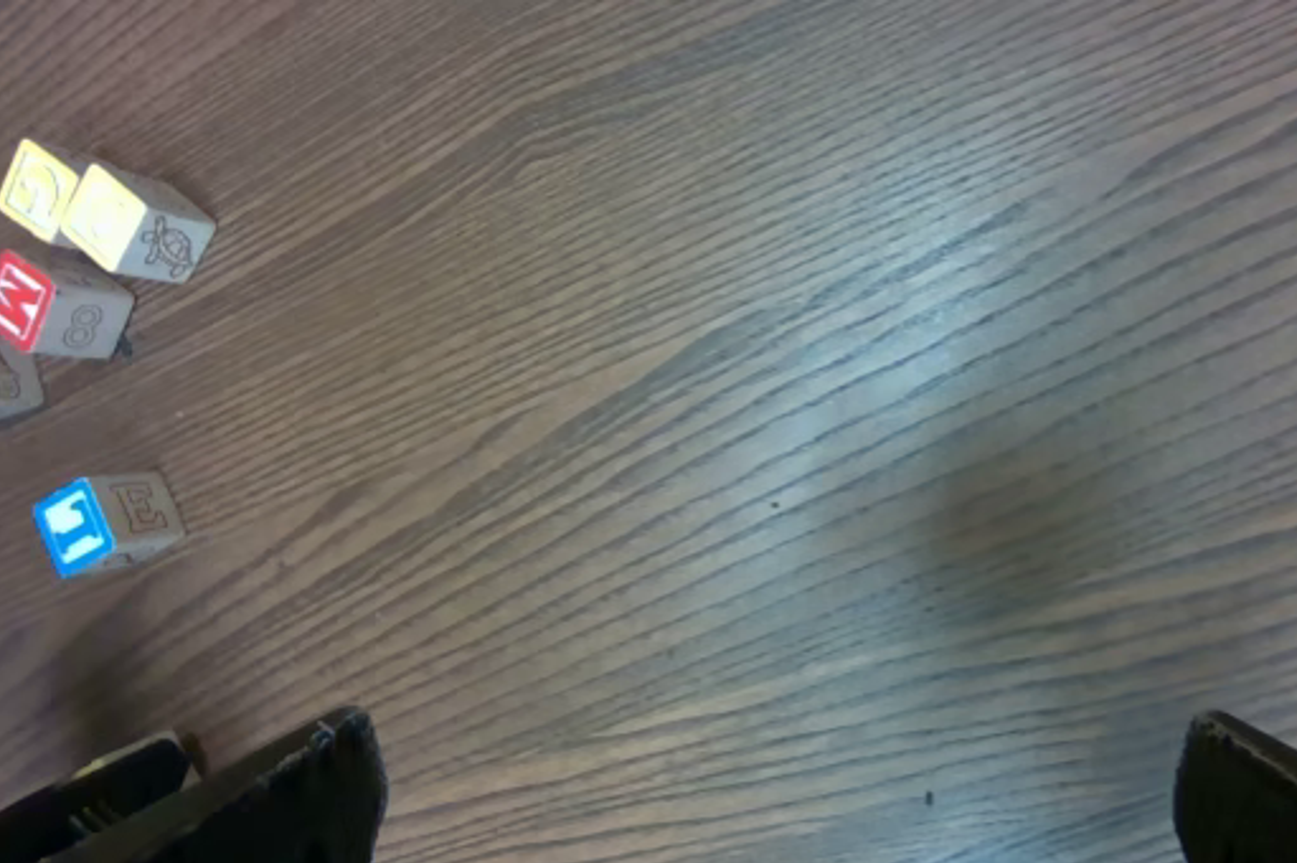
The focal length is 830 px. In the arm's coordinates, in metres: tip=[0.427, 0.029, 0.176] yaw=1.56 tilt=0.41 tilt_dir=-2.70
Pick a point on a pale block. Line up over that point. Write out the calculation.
Pale block: pixel (46, 168)
Where the gripper would land: (881, 527)
Error right in the image ≈ -0.307 m
Error up in the image ≈ 0.128 m
Image right, in the arm's axes = (cos(yaw), sin(yaw)) = (cos(1.56), sin(1.56)) = (0.011, 1.000)
Image up, in the arm's axes = (-sin(yaw), cos(yaw)) = (-1.000, 0.011)
Move = error right × image right + error up × image up = -0.307 × (0.011, 1.000) + 0.128 × (-1.000, 0.011) = (-0.131, -0.306) m
Goal = tip + move = (0.427, 0.029) + (-0.131, -0.306) = (0.296, -0.277) m
Distance to move = √((-0.131)² + (-0.306)²) = 0.333 m
Already lined up (within 0.02 m)? 0.333 ≥ 0.02, so no
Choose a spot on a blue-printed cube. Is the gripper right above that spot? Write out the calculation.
Blue-printed cube: pixel (107, 521)
Where the gripper would land: (881, 527)
Error right in the image ≈ -0.287 m
Error up in the image ≈ -0.004 m
Image right, in the arm's axes = (cos(yaw), sin(yaw)) = (cos(1.56), sin(1.56)) = (0.011, 1.000)
Image up, in the arm's axes = (-sin(yaw), cos(yaw)) = (-1.000, 0.011)
Move = error right × image right + error up × image up = -0.287 × (0.011, 1.000) + (-0.004) × (-1.000, 0.011) = (0.001, -0.287) m
Goal = tip + move = (0.427, 0.029) + (0.001, -0.287) = (0.428, -0.258) m
Distance to move = √(0.001² + (-0.287)²) = 0.287 m
Lined up (within 0.02 m)? 0.287 ≥ 0.02, so no
